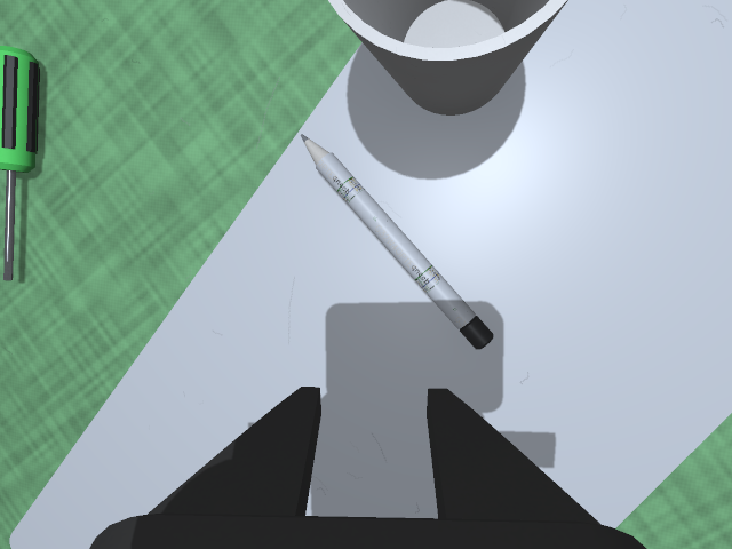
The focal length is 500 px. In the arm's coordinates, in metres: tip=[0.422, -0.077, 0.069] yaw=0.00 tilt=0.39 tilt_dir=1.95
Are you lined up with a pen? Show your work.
Pen: at (399, 246)
Where the gripper would land: (414, 321)
Gap right in the image ~ -0.006 m
Gap up in the image ~ 0.034 m
Image right, in the arm's axes = (cos(yaw), sin(yaw)) = (cos(0.00), sin(0.00)) = (1.000, 0.000)
Image up, in the arm's axes = (-sin(yaw), cos(yaw)) = (0.000, 1.000)
Move = gap right * image right + gap up * image up = -0.006 * (1.000, 0.000) + 0.034 * (0.000, 1.000) = (-0.006, 0.034) m
New position = tip + move = (0.422, -0.077) + (-0.006, 0.034) = (0.416, -0.043) m
Length of the move = sqrt((-0.006)**2 + 0.034**2) = 0.035 m
Lined up (within 0.02 m)? 0.035 >= 0.02, so no
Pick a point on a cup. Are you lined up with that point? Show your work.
Cup: at (448, 26)
Where the gripper would land: (414, 321)
Gap right in the image ~ 0.013 m
Gap up in the image ~ 0.128 m
Image right, in the arm's axes = (cos(yaw), sin(yaw)) = (cos(0.00), sin(0.00)) = (1.000, 0.000)
Image up, in the arm's axes = (-sin(yaw), cos(yaw)) = (0.000, 1.000)
Move = gap right * image right + gap up * image up = 0.013 * (1.000, 0.000) + 0.128 * (0.000, 1.000) = (0.013, 0.128) m
New position = tip + move = (0.422, -0.077) + (0.013, 0.128) = (0.435, 0.051) m
Length of the move = sqrt(0.013**2 + 0.128**2) = 0.129 m
Lined up (within 0.02 m)? 0.129 >= 0.02, so no
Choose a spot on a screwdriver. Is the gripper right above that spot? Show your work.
Screwdriver: at (16, 130)
Where the gripper would land: (414, 321)
Gap right in the image ~ -0.191 m
Gap up in the image ~ 0.088 m
Image right, in the arm's axes = (cos(yaw), sin(yaw)) = (cos(0.00), sin(0.00)) = (1.000, 0.000)
Image up, in the arm's axes = (-sin(yaw), cos(yaw)) = (0.000, 1.000)
Move = gap right * image right + gap up * image up = -0.191 * (1.000, 0.000) + 0.088 * (0.000, 1.000) = (-0.191, 0.088) m
New position = tip + move = (0.422, -0.077) + (-0.191, 0.088) = (0.231, 0.011) m
Length of the move = sqrt((-0.191)**2 + 0.088**2) = 0.210 m
Lined up (within 0.02 m)? 0.210 >= 0.02, so no
